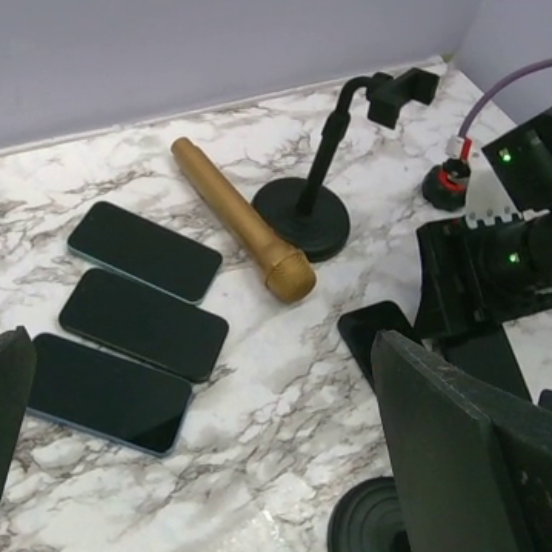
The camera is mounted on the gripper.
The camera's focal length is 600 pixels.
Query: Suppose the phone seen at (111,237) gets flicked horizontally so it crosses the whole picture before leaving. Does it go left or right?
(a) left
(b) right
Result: (b) right
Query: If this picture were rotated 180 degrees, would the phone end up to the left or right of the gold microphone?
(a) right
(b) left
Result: (a) right
